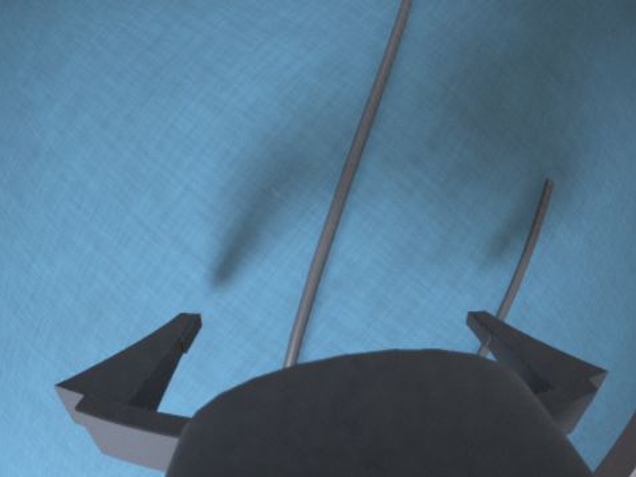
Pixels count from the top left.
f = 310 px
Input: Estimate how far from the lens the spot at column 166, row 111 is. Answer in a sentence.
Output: Relative to the camera, the spot at column 166, row 111 sits at a depth of 108 mm.
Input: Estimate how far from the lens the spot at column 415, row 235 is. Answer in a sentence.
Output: Relative to the camera, the spot at column 415, row 235 sits at a depth of 118 mm.
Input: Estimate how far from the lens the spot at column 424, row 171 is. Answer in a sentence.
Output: Relative to the camera, the spot at column 424, row 171 sits at a depth of 118 mm.
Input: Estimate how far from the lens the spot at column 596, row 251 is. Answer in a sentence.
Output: Relative to the camera, the spot at column 596, row 251 sits at a depth of 129 mm.
